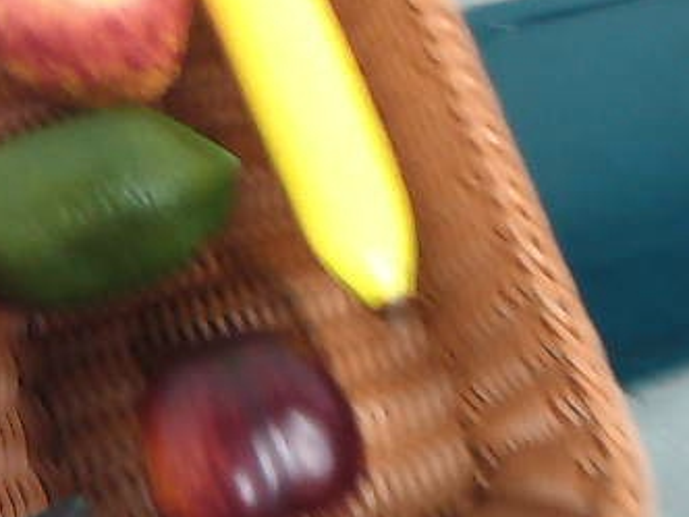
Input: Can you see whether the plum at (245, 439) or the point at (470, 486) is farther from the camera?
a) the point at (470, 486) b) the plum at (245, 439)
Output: a) the point at (470, 486)
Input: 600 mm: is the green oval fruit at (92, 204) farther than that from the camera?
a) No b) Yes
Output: a) No
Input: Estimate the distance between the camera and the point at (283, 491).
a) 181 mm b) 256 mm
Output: b) 256 mm
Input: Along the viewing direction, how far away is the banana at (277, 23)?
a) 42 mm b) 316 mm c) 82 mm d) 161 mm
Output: b) 316 mm
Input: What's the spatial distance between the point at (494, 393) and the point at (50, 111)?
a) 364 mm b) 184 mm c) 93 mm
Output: b) 184 mm
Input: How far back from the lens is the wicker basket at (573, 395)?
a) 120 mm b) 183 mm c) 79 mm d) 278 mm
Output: d) 278 mm
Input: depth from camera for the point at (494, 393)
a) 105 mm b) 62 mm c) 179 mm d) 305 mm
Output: d) 305 mm
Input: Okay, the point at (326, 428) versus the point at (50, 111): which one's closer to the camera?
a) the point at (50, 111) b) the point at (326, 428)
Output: b) the point at (326, 428)
